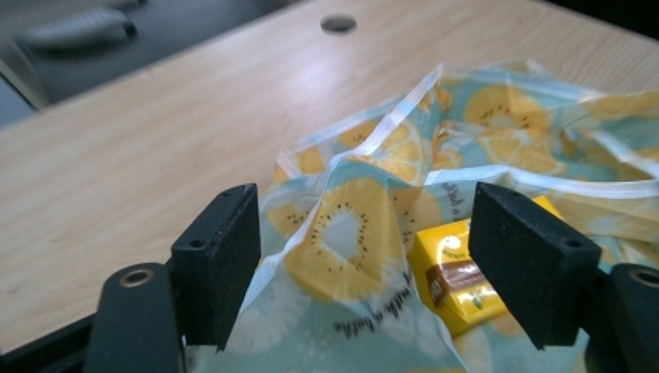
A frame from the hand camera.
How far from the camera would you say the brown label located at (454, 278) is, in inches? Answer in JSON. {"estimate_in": 5.2}
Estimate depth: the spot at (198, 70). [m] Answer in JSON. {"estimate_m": 0.406}
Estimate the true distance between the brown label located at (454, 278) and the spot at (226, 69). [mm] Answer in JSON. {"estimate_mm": 370}
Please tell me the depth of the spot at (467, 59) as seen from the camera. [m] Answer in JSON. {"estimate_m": 0.399}
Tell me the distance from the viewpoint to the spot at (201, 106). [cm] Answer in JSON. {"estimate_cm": 36.7}
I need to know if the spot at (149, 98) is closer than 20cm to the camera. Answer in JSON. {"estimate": false}
